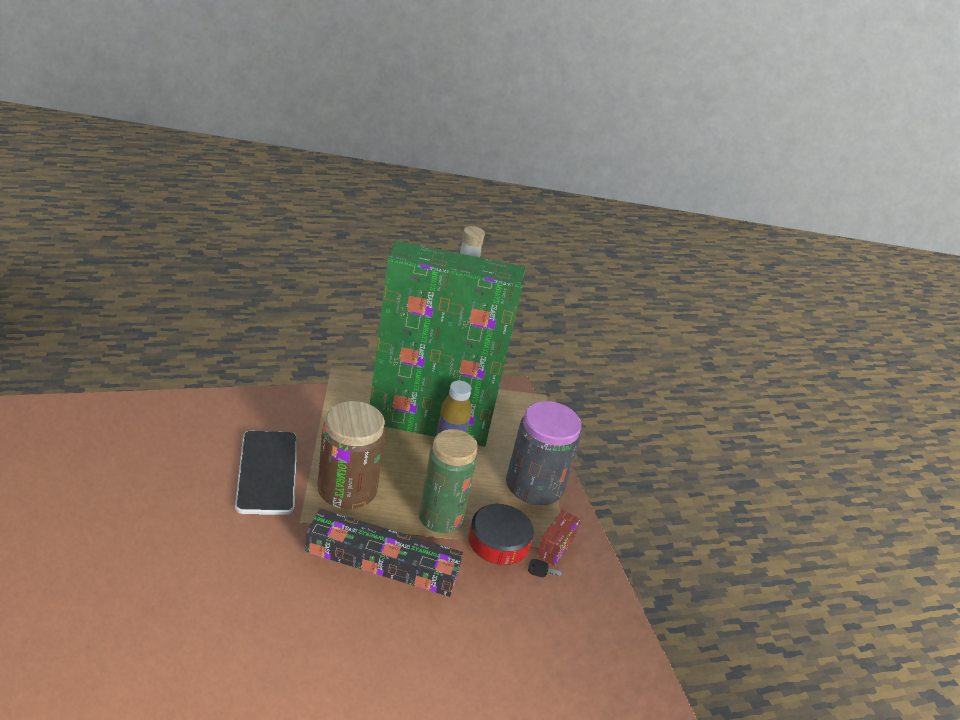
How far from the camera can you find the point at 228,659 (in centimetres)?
100.8

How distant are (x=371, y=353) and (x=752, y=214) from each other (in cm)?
192.3

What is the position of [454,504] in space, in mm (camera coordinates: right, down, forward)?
(-34, 190, 1176)

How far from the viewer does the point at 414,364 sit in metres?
1.291

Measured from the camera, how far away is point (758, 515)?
226.6 centimetres

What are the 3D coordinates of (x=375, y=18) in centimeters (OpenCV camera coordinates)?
(-37.8, -123.6, 322.9)

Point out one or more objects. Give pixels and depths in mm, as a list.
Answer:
- jar (351, 454): 1152 mm
- phone (267, 473): 1237 mm

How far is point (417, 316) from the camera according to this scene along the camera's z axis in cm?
124.3

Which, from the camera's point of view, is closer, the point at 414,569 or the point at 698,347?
the point at 414,569

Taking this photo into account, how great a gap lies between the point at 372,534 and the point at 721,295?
2.290 metres

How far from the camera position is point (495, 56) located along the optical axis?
330.6 centimetres

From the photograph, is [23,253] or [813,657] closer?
[813,657]

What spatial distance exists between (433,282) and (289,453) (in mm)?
324

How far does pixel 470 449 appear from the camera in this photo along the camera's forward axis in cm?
114.6

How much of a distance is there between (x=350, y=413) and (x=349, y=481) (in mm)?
90

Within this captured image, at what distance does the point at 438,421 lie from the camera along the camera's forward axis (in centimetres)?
134.8

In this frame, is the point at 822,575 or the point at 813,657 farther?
the point at 822,575

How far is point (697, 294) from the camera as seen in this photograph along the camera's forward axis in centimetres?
313.1
